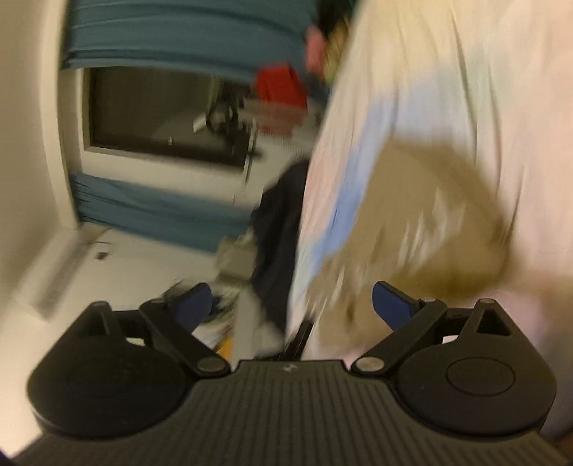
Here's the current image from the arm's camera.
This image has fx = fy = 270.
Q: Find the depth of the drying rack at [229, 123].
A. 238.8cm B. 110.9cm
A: B
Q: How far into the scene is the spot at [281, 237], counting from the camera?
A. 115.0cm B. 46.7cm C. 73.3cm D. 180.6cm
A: C
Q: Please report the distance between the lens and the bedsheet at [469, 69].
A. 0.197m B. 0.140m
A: A
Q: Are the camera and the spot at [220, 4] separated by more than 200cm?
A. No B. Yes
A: A
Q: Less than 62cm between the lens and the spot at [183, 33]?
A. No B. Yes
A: A
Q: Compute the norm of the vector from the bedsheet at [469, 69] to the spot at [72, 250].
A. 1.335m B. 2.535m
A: B
